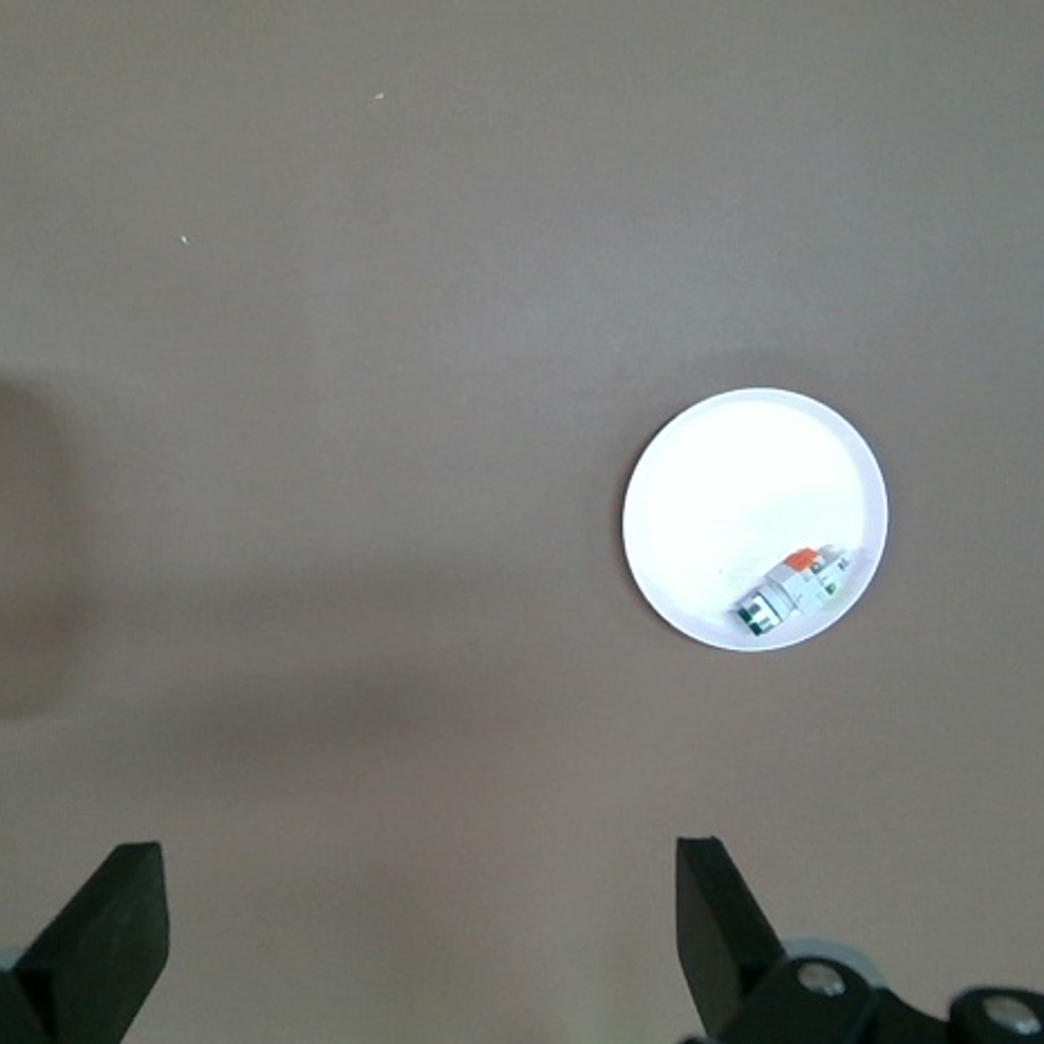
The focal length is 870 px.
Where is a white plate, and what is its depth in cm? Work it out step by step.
Position in the image: (758, 476)
Edge pixels: (661, 614), (849, 425)
Size in the image = √((849 - 661)² + (614 - 425)²) = 267 px
Physical size ≈ 18.6 cm
Distance = focal length × physical size / size in the image = 870 × 18.6 / 267 = 60.6 cm
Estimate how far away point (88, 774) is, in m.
0.66
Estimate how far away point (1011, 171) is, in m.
0.59
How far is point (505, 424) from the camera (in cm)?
61.9
